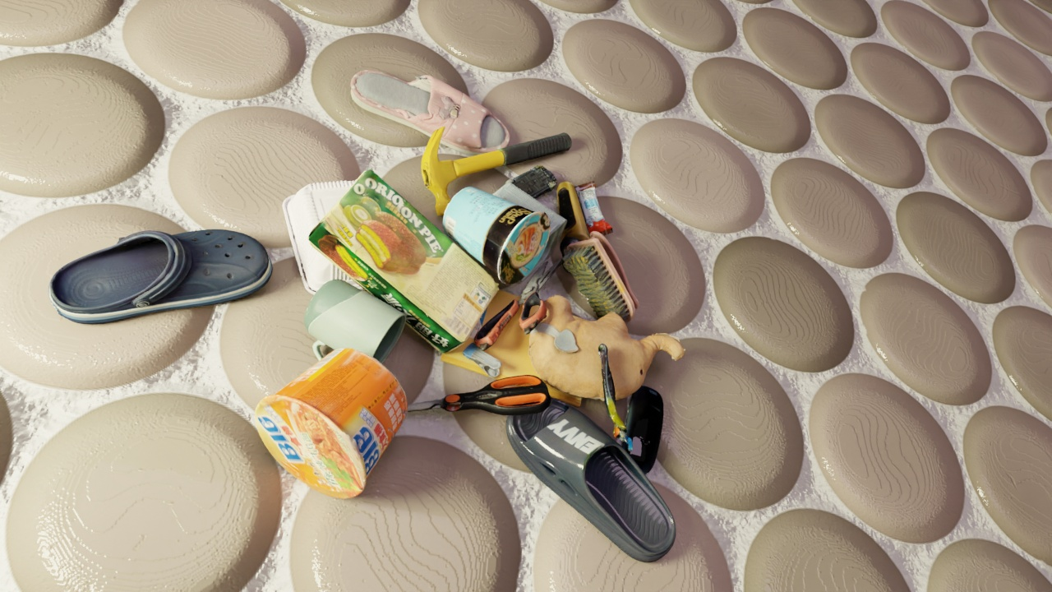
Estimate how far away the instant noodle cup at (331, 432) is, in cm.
86.6
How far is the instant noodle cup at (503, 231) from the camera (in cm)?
103.5
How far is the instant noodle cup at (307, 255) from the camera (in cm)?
105.4
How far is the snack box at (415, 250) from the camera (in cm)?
99.6
